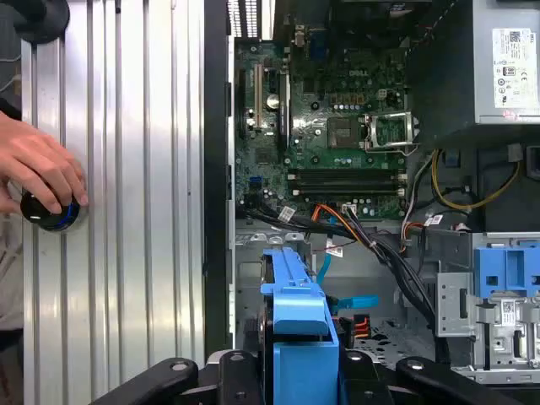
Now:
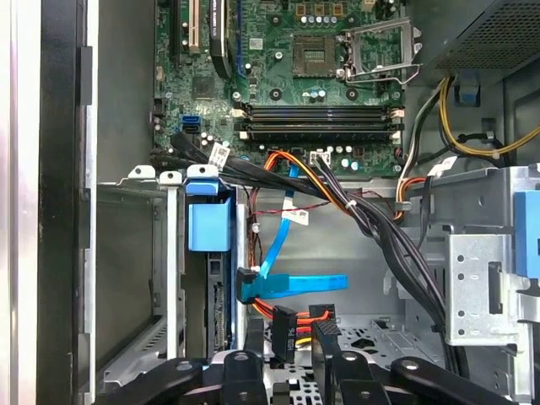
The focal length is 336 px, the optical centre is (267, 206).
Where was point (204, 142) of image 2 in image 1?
[266, 196]
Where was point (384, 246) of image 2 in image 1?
[395, 273]
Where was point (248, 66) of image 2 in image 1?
[296, 139]
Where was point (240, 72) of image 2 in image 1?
[289, 143]
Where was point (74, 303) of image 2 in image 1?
[225, 315]
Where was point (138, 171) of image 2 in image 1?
[254, 236]
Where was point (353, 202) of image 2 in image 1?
[374, 243]
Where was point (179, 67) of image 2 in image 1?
[245, 140]
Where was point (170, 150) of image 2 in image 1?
[242, 202]
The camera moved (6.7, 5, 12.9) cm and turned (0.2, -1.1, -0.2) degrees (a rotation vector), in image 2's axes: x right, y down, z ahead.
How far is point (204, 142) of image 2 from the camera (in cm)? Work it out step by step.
In image 1: (266, 196)
Lens distortion: small
Without the rotation = (266, 196) rotated by (-0.2, 1.1, 0.2) degrees = (272, 197)
Parallax in x = 272 − 204 = 68 px
Pixels from centre = 272 − 267 = 5 px
Depth = (focal length × move right − pixels from centre × move ahead) / parallax = (336 × 6.7 − 5 × 12.9) / 68 = (2251.2 − 64.5) / 68 = 2186.7 / 68 = 32.2 cm
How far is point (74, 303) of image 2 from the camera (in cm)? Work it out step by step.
In image 1: (225, 315)
Lens distortion: small
Without the rotation = (225, 315) rotated by (-0.2, 1.1, 0.2) degrees = (231, 316)
Parallax in x = 231 − 74 = 157 px
Pixels from centre = 231 − 267 = -36 px
Depth = (focal length × move right − pixels from centre × move ahead) / parallax = (336 × 6.7 − (-36) × 12.9) / 157 = (2251.2 − (-464.4)) / 157 = 2715.6 / 157 = 17.3 cm
